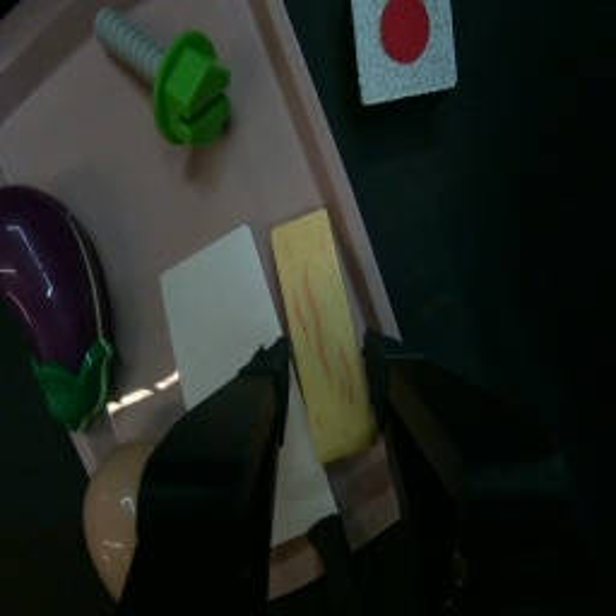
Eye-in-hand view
> I want to know how far the green screw seen at (169, 73) is from the camera. Use centimetres.
I'd say 13.6 cm.
> Could you tell me how far apart the plate seen at (280, 145) and the purple eggplant seen at (49, 280) really are, in centimetres?
I get 10.4 cm.
> What's the range from the camera to the purple eggplant seen at (49, 280), in centimetres?
Roughly 15.1 cm from the viewpoint.
> Between the green screw seen at (169, 73) and point (537, 460), how far is it, in centimetres?
Somewhere around 14.3 cm.
> How much distance separates the camera from point (508, 39), in centimetres?
About 15.9 cm.
